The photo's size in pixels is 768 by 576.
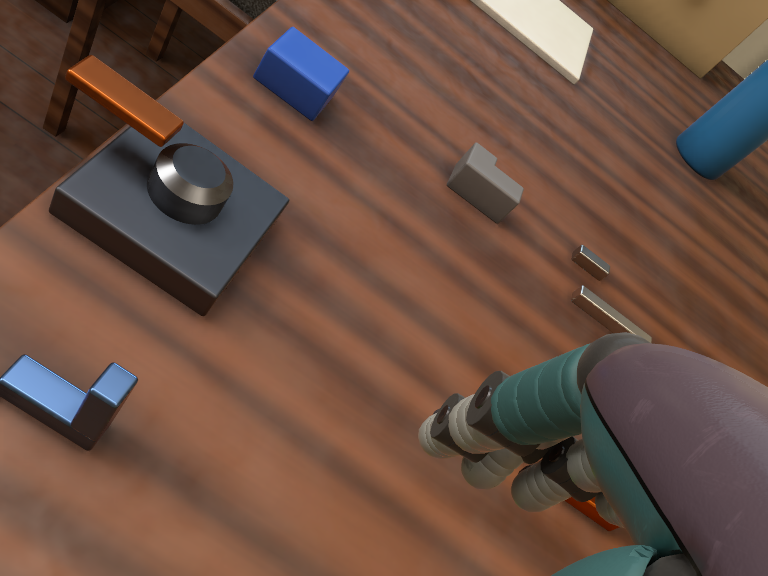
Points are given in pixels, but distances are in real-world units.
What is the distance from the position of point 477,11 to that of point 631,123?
229 millimetres

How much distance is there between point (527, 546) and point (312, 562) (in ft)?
0.477

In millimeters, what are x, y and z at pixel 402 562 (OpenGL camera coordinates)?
(10, -146, -389)

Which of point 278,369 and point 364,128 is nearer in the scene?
point 278,369

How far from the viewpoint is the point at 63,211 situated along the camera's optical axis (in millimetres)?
386

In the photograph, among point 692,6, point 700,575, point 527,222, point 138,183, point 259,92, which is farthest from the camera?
point 692,6

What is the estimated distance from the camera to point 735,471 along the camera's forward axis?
9.2 centimetres

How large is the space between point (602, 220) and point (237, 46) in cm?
37.6

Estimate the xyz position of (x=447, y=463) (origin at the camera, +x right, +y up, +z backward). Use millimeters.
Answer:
(38, -106, -442)

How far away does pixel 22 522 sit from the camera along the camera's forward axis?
0.305m

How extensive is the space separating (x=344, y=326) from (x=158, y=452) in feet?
0.480

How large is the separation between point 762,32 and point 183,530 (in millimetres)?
1898

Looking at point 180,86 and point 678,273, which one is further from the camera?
point 678,273

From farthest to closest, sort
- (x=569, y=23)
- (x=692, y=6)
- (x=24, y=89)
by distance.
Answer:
(x=24, y=89) > (x=692, y=6) > (x=569, y=23)

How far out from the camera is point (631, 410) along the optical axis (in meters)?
0.113

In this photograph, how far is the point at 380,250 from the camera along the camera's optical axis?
0.514m

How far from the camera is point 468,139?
65.8 cm

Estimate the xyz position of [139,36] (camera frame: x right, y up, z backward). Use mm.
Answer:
(-559, 575, -1667)

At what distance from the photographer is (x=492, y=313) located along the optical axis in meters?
0.541

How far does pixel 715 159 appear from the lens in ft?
2.857

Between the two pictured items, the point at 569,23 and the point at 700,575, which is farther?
the point at 569,23

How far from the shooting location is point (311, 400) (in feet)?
1.360

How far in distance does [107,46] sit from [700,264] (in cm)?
135.0
